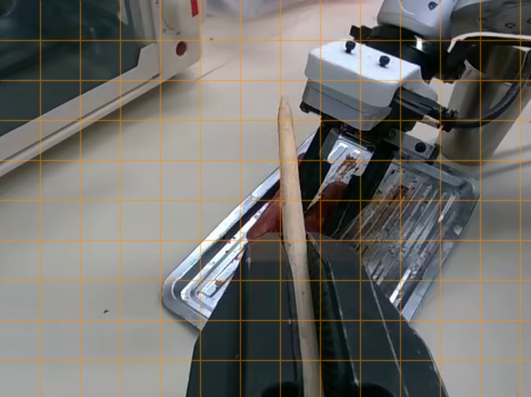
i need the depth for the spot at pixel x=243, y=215 0.324m.
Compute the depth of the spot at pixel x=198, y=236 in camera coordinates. 0.309m.
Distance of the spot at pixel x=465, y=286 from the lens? 0.283m.
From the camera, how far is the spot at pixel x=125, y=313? 0.265m.
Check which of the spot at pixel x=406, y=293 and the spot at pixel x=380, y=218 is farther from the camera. The spot at pixel x=380, y=218.
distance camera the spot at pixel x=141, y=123 0.394m.
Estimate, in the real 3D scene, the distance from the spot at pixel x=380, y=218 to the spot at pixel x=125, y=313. 0.186m.
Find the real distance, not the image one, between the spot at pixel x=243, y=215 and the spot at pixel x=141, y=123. 0.141m.
